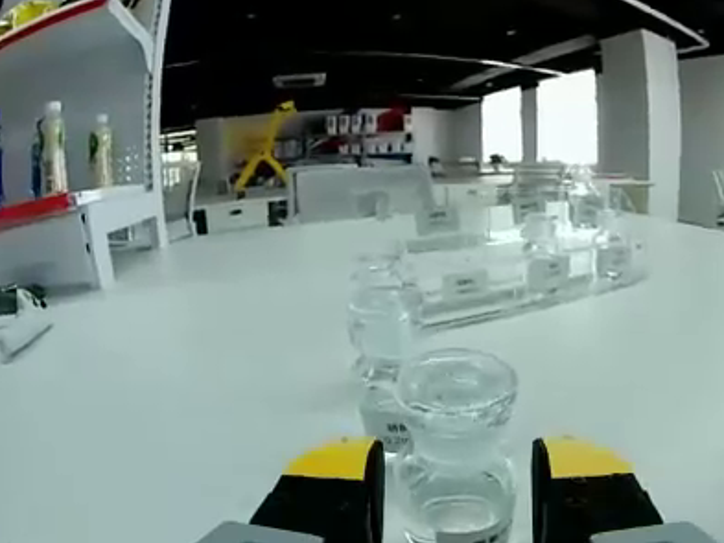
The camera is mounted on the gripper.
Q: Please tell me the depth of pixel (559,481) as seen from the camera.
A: Estimated at 0.07 metres.
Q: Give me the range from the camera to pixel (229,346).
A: Around 0.36 metres.
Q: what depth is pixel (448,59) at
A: Close to 4.78 metres.
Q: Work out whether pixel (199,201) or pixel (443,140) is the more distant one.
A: Pixel (443,140) is farther.
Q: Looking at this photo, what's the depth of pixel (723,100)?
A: 2.96 metres or so.
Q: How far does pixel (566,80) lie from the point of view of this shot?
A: Pixel (566,80) sits about 4.44 metres away.
